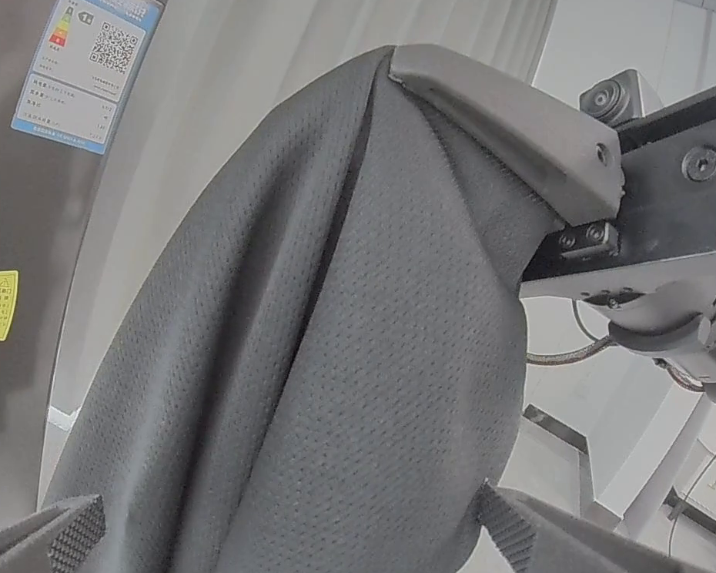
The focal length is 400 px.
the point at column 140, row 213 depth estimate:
735mm
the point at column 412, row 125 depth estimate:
95mm
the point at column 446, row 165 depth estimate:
99mm
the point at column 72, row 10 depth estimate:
172mm
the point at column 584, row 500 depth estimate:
1456mm
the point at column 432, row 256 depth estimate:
93mm
